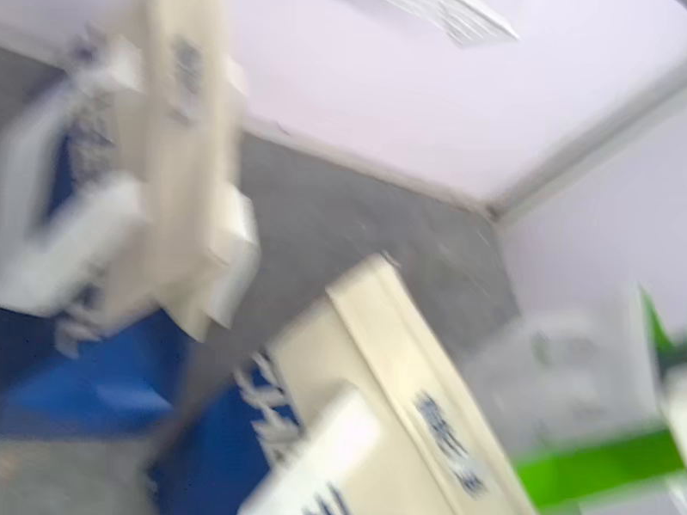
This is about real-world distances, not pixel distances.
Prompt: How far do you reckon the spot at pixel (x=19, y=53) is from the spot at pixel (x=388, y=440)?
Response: 49.0 centimeters.

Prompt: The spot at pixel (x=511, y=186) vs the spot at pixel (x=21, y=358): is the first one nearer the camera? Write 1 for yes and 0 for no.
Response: 0

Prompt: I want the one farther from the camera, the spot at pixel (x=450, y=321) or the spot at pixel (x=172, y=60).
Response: The spot at pixel (x=450, y=321).

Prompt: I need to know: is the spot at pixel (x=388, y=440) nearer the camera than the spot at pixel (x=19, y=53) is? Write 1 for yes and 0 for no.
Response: 1

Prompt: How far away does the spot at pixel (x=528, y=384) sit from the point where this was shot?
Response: 46.8 centimeters.

